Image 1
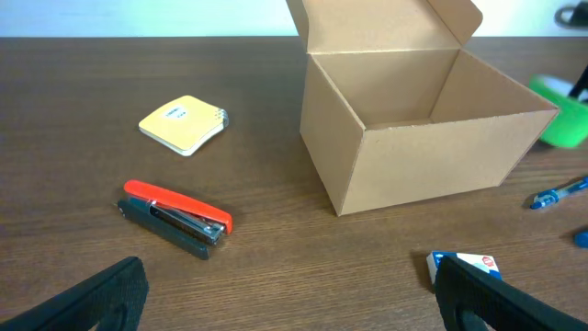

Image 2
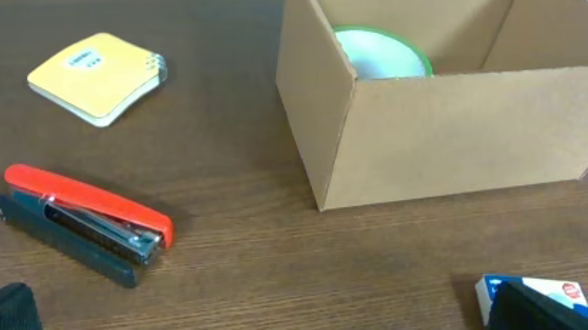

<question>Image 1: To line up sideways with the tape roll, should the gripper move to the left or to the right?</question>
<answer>Right.</answer>
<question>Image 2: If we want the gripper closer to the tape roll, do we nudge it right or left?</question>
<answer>Right.</answer>
